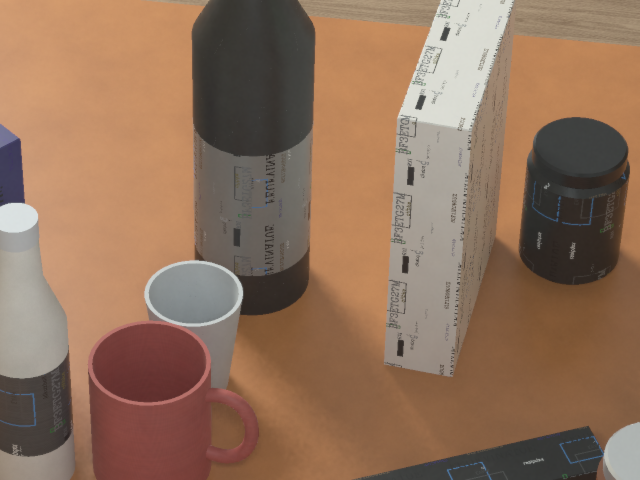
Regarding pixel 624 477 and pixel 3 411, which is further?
pixel 3 411

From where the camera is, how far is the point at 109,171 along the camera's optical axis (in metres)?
2.07

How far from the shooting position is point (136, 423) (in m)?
1.74

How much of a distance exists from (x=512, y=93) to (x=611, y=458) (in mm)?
584

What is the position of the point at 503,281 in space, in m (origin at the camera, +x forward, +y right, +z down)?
(1.976, 0.141, 0.032)

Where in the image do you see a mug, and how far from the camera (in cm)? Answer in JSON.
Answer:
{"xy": [162, 426], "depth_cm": 174.0}

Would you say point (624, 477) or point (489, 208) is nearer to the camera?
point (624, 477)

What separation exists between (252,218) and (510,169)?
0.29m

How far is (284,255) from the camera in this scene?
191.1 cm

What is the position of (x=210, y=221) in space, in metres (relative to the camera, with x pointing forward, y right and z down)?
(1.895, -0.081, -0.014)

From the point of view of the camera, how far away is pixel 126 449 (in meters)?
1.76

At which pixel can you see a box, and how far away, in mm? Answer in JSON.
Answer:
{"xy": [447, 182], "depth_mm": 1775}

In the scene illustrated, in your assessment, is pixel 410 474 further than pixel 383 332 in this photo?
No

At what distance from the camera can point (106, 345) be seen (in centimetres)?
177.9

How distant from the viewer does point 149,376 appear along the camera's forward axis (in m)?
1.82

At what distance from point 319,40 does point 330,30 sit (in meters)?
0.02

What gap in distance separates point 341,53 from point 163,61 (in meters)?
0.15

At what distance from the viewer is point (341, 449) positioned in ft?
6.02

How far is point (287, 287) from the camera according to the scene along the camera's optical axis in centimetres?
193.5
